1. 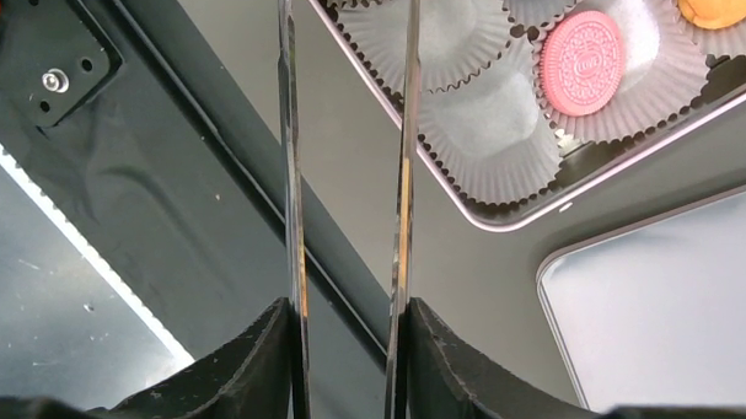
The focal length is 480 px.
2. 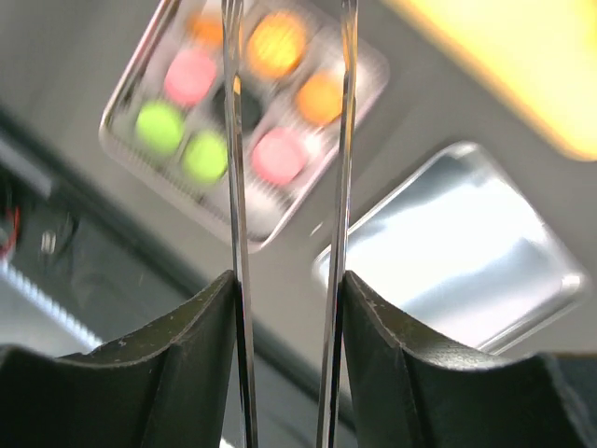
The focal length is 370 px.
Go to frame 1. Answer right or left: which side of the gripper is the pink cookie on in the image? right
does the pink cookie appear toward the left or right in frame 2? left
